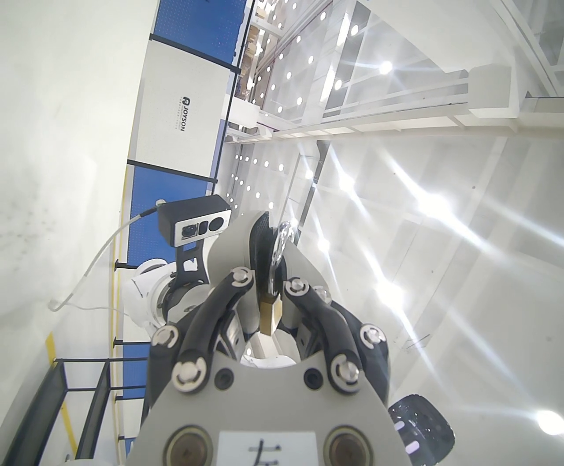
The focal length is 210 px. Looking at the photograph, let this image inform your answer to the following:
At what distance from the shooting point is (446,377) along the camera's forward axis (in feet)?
11.637

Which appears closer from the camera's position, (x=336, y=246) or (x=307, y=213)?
(x=336, y=246)

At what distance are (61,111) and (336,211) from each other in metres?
6.695

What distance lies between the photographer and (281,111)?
9.298 metres

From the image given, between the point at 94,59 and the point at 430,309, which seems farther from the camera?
the point at 430,309

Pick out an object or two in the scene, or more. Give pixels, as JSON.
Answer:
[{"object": "shackle", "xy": [280, 238]}]

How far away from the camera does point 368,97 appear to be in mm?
5287

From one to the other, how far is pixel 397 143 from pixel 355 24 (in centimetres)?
421.4

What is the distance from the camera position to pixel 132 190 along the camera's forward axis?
2.549 meters

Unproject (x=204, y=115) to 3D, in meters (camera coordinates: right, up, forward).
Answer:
(-0.831, 1.398, 2.466)

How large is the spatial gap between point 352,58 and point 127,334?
342.35 inches

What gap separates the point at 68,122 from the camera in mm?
230

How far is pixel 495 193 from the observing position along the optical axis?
10.237 ft

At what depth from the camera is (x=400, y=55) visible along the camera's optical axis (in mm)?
4467

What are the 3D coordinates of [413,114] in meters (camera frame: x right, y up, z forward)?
(2.645, 2.247, 3.853)

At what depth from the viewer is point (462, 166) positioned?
357.8 cm

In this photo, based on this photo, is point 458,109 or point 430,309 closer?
point 458,109

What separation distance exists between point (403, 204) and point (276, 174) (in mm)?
6017
